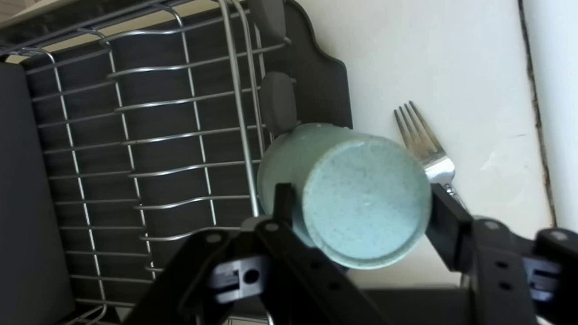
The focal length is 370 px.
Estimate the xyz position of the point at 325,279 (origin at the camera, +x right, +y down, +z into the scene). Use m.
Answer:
(0.009, 0.029, 0.090)

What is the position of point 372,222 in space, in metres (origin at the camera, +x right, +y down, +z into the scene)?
(0.035, 0.025, 0.152)

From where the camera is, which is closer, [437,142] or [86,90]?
[437,142]

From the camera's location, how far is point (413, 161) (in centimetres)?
15.0

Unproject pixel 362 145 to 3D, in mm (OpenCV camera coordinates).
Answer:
(30, -7, 148)

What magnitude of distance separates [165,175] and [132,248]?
0.104 m

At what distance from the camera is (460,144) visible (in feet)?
0.980

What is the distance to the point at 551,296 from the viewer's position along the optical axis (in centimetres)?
11.5

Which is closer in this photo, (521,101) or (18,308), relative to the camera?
(521,101)

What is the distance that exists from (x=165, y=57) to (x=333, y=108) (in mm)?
163

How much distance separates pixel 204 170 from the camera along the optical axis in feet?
1.165

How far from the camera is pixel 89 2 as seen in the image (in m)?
0.275

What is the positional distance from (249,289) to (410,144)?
0.767ft

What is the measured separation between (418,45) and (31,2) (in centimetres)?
180.5

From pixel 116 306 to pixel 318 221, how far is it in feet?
1.256

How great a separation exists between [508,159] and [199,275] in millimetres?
276

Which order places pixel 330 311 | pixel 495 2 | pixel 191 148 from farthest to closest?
pixel 191 148
pixel 495 2
pixel 330 311

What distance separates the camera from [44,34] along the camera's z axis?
13.32 inches

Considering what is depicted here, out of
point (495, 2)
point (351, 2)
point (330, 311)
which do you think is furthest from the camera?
point (351, 2)

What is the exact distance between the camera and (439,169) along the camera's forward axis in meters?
0.307

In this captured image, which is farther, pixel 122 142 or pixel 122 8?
pixel 122 142

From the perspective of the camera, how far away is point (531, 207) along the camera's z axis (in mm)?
288

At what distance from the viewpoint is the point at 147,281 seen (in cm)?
41.0
